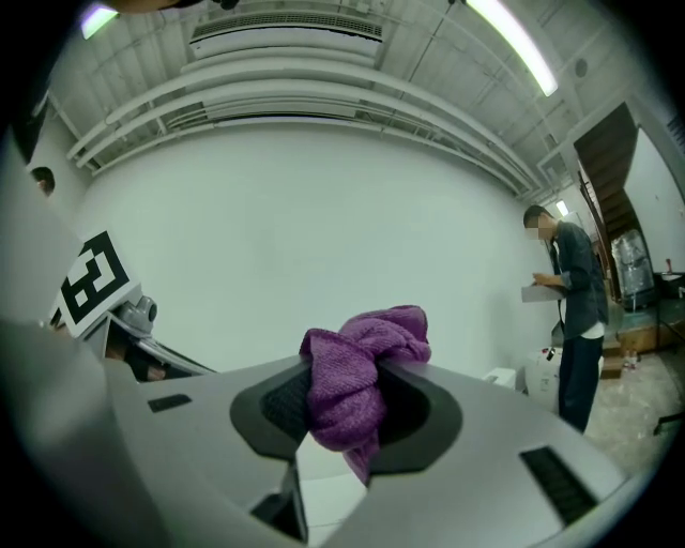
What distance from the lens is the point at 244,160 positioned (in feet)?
2.701

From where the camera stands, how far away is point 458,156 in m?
1.387

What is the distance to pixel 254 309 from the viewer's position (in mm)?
649

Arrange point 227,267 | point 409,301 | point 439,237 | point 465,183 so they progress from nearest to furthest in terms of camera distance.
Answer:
1. point 227,267
2. point 409,301
3. point 439,237
4. point 465,183

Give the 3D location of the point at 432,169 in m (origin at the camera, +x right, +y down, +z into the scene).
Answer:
(0.802, -0.969, 1.217)

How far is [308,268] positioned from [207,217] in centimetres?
63.2

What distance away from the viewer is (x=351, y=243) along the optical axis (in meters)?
0.830

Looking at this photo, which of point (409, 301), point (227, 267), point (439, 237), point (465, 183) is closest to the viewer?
point (227, 267)

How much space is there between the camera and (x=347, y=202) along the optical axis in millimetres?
893

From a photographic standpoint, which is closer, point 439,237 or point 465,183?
point 439,237

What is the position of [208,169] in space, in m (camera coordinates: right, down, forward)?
(-0.881, -0.688, 0.752)

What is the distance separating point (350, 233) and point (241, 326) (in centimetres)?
69.0

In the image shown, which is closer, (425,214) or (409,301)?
(409,301)

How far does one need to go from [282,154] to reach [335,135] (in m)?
0.492

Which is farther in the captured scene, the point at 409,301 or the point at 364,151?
the point at 364,151

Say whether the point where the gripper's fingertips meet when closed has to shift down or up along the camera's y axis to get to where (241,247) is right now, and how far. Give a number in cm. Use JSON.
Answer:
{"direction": "up", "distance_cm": 18.9}

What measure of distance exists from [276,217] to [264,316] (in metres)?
0.490

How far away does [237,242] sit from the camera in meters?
0.699

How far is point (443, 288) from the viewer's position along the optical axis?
2.934 ft

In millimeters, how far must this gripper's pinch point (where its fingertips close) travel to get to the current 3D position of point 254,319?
670

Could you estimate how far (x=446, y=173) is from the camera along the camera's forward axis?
1262mm

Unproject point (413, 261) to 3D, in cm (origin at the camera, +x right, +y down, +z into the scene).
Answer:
(39.6, -8.3, 89.0)

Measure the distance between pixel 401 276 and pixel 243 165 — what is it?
1180mm

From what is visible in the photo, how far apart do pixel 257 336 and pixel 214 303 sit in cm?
25.1

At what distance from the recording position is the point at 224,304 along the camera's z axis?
0.622 m

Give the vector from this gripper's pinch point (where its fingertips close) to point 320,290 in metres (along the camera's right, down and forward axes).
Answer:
(-0.103, 0.013, 0.628)

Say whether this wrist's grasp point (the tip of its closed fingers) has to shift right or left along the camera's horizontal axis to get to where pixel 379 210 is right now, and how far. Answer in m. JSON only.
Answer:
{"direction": "right", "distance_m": 0.217}
